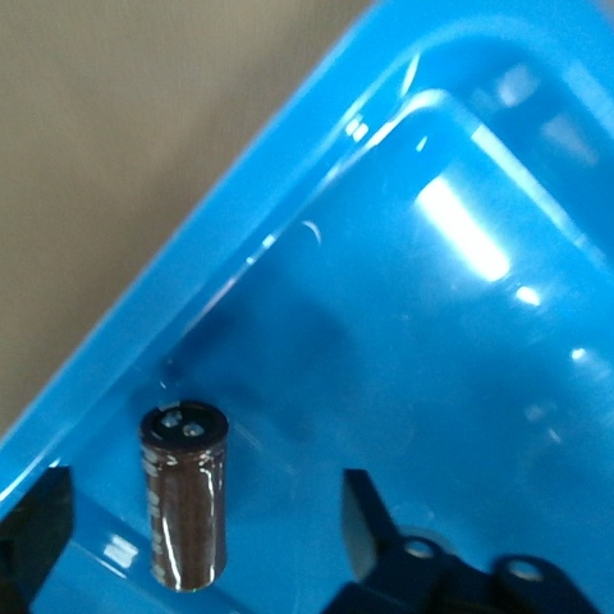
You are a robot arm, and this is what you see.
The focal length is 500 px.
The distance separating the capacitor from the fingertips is 1 cm.
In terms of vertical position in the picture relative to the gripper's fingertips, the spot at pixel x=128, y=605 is further down.
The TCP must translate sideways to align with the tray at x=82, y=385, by 3 cm left.
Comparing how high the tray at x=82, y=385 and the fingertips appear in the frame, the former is higher.
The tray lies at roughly 14 cm from the camera.
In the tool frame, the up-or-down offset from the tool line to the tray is 4 cm up.
